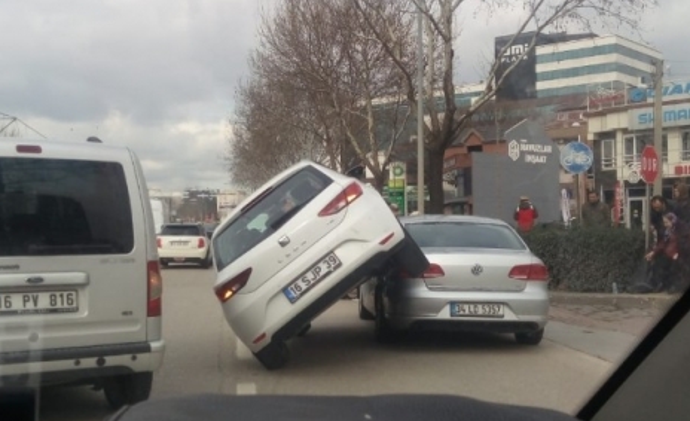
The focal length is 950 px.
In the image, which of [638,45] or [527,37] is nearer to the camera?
[638,45]

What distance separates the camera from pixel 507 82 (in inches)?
923

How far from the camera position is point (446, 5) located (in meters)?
19.8

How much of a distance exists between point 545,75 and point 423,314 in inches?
647

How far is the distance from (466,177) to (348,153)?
603 cm

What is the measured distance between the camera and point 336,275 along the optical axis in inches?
326

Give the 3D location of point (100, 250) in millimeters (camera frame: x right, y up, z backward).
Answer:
(-1620, -266, -6299)

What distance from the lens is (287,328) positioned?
815 cm

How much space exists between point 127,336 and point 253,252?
223 centimetres

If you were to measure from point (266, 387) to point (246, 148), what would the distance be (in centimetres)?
4118

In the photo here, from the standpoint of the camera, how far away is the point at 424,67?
24327 mm

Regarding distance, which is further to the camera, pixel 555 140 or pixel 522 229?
pixel 555 140

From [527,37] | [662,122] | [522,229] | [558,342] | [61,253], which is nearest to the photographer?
[662,122]

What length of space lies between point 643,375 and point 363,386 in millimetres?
3908

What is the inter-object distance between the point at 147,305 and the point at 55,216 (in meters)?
0.89

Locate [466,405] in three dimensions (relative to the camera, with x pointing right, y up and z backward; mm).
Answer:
(318, -510, -2486)

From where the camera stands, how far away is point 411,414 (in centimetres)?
234

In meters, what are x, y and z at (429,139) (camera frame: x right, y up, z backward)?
(2.14, 1.82, -24.42)

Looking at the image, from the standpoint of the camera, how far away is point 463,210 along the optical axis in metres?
30.3

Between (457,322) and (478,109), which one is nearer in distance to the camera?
(457,322)

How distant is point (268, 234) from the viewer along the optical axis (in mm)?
8618

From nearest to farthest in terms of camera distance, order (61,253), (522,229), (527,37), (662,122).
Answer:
1. (662,122)
2. (61,253)
3. (522,229)
4. (527,37)

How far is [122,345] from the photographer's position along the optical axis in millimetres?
6321
